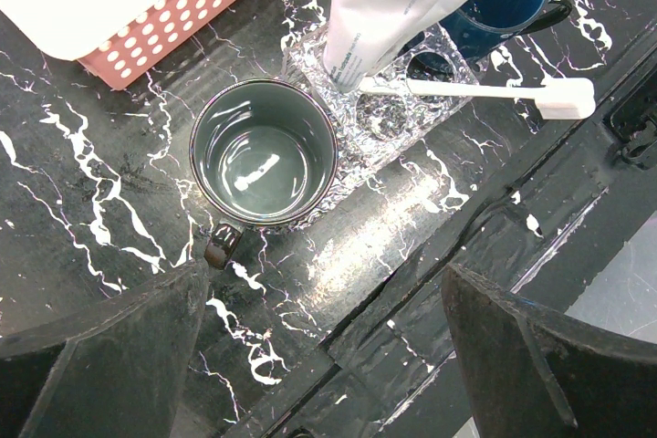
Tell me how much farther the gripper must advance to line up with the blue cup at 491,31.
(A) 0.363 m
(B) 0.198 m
B
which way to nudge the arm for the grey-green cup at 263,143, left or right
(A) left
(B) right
A
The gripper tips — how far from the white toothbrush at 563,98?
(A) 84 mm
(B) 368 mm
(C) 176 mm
C
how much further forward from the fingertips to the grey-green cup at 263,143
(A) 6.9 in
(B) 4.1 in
A
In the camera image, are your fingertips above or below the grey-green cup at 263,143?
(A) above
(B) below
B
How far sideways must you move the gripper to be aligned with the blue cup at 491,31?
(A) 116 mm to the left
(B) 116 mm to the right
B
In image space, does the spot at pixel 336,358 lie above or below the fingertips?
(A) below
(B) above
A
